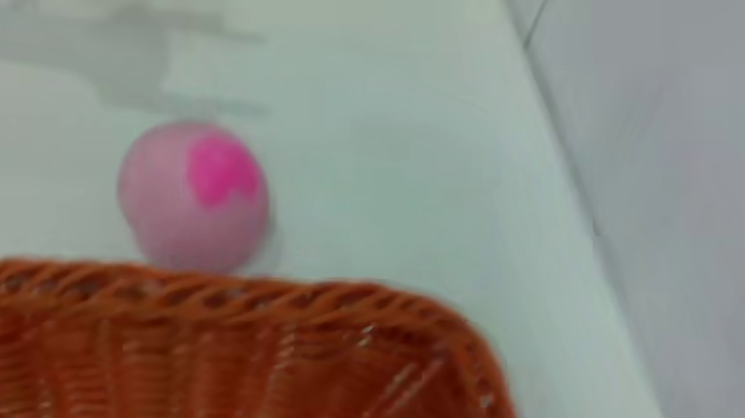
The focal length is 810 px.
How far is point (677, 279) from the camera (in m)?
0.37
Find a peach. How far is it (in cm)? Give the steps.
Pixel: (195, 192)
Endpoints: (119, 196), (269, 196)
Size in the image = 269 - 119 = 150 px
Physical size ~ 6.6 cm
Depth = focal length * physical size / size in the image = 810 * 6.6 / 150 = 35.6 cm
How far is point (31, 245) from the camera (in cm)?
37.6
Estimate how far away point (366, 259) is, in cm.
40.8
